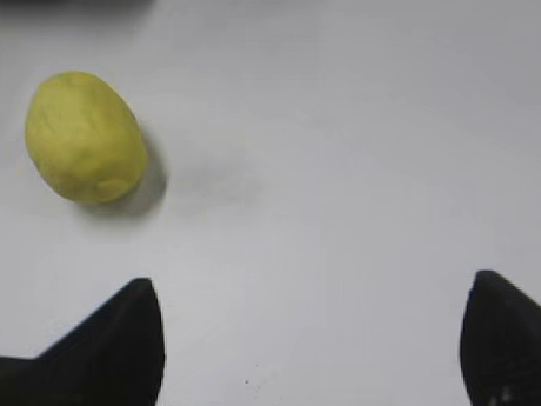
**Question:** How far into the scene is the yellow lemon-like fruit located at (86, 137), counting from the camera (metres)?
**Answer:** 0.314 metres

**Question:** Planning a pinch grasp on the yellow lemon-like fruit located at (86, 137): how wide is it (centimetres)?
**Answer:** 6.1 centimetres

